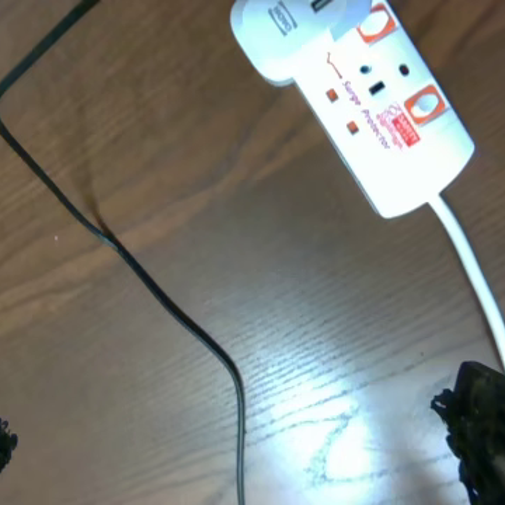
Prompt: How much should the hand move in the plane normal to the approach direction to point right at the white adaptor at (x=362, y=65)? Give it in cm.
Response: You'd move 8.7 cm to the right and 6.0 cm up.

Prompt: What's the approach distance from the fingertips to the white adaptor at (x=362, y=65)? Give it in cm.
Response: 20.6 cm forward.

